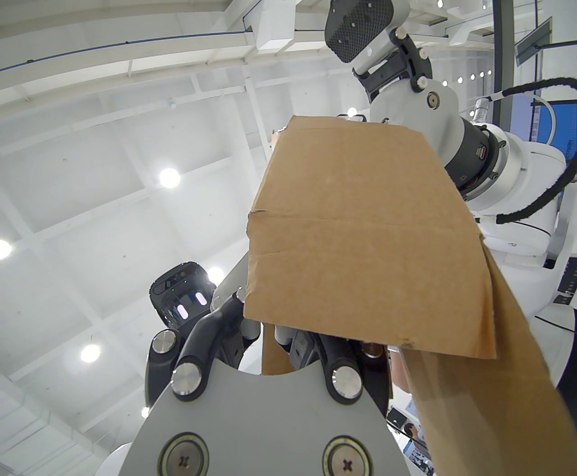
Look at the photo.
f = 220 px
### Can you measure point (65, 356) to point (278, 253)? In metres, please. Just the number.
4.94

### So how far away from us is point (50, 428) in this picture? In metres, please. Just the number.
3.08

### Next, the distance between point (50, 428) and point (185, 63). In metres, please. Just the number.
5.95

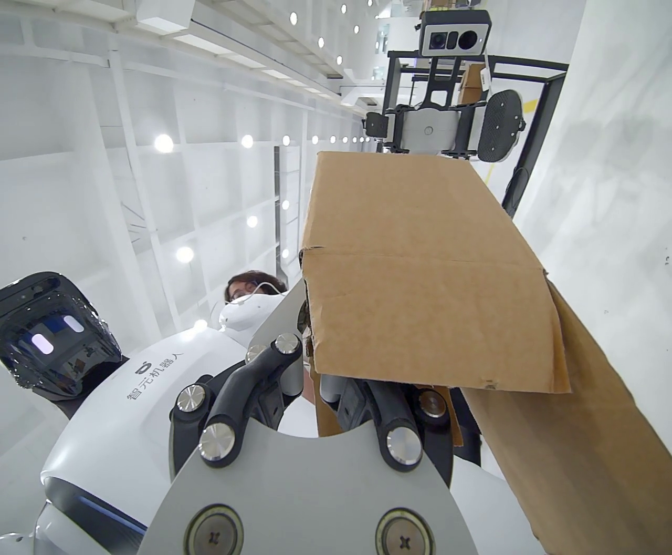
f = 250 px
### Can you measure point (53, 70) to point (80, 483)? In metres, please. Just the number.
3.88

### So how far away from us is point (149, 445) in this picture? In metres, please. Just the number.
0.26

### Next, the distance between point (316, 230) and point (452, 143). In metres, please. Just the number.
0.26

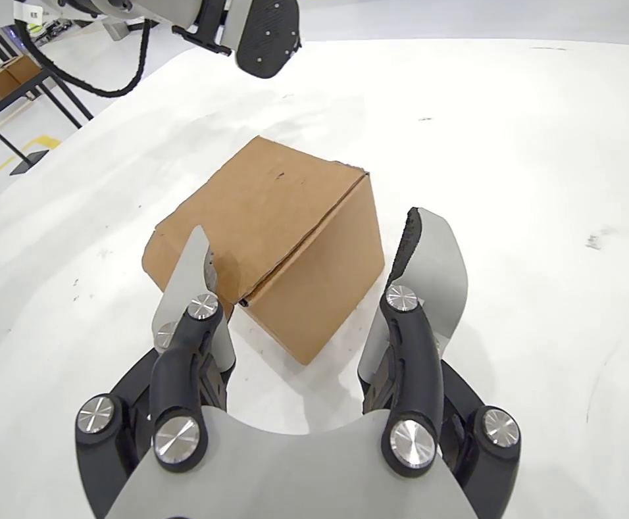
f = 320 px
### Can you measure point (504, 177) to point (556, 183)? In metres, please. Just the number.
0.03

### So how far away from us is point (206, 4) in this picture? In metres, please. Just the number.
0.19

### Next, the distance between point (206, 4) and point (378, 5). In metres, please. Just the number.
2.45

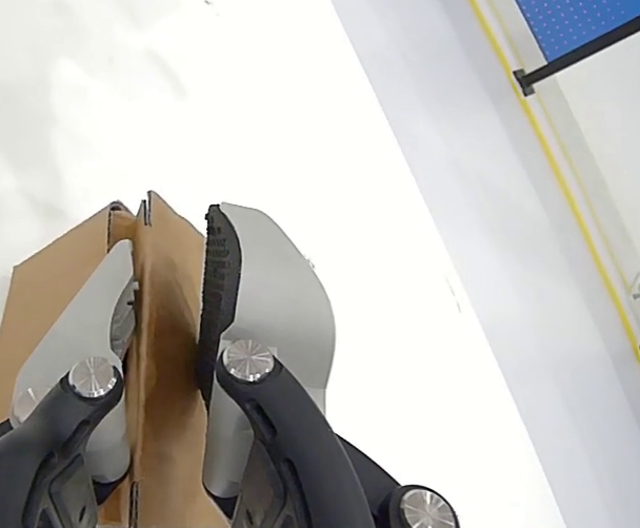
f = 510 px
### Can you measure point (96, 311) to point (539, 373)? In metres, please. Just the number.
2.05

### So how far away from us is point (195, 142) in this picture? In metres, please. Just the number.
0.27

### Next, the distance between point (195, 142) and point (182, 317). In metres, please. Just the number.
0.17

